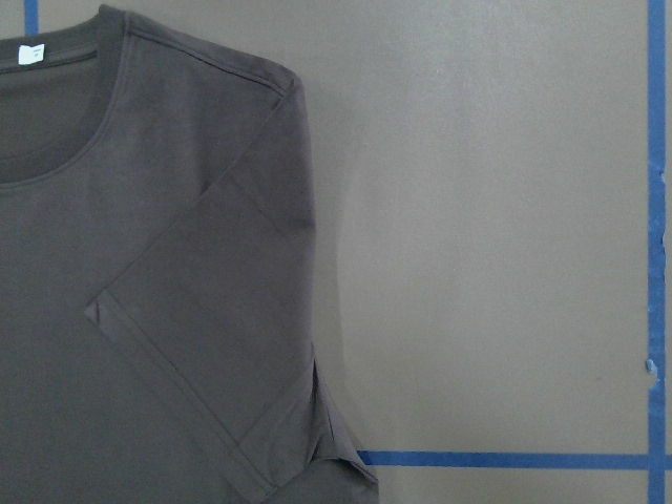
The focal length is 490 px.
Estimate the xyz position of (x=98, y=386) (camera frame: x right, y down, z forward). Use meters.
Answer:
(-0.163, 0.093, 0.331)

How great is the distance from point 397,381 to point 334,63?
0.684 feet

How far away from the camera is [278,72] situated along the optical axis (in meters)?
0.312

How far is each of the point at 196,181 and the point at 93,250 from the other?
86 millimetres

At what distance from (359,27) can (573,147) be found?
15.3 centimetres

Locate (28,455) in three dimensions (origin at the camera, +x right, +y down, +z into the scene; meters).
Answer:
(-0.216, 0.143, 0.338)

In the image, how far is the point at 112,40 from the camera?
32.3cm

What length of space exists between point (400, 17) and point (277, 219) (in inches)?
5.90

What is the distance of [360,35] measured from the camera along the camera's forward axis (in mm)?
309

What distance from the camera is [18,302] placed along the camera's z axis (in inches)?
13.19

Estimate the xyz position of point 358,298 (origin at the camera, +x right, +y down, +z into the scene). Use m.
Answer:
(0.014, 0.031, 0.314)

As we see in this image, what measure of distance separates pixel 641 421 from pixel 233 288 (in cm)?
26.9

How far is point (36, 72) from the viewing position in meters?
0.330

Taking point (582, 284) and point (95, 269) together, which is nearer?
point (582, 284)

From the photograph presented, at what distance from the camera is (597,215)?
0.975ft

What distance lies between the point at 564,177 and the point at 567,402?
0.140 metres

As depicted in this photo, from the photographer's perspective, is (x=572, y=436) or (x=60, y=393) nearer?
(x=572, y=436)

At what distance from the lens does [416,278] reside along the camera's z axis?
0.310m

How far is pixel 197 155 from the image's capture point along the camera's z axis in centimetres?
32.1

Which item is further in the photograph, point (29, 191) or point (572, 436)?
point (29, 191)

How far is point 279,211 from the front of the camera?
31.4 centimetres
